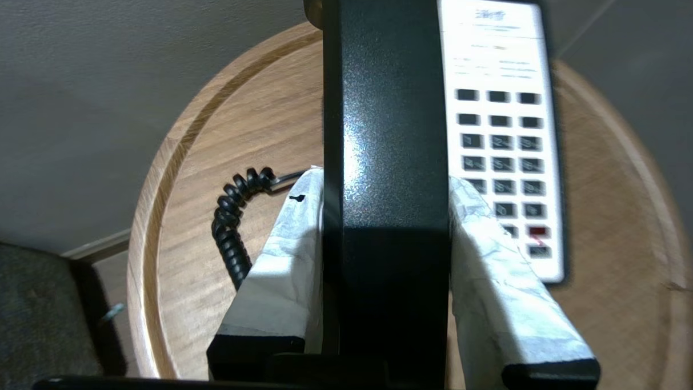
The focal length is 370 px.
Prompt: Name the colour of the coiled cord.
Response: The coiled cord is black.

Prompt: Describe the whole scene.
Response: A desk telephone with a light keypad panel sits on a round wooden table with a raised rim. Its dark handset is between two white-wrapped gripper fingers, and a coiled cord lies to the left. Grey surfaces surround the table.

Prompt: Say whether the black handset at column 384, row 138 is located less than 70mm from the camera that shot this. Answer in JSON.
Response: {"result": false}

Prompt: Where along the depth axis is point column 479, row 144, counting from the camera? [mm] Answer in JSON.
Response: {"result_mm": 244}

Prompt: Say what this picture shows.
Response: A gripper with white-wrapped fingers is positioned around a black telephone handset above a round wooden table.

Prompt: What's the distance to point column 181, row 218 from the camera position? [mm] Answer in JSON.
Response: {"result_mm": 257}

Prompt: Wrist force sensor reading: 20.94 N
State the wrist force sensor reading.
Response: 20.94 N

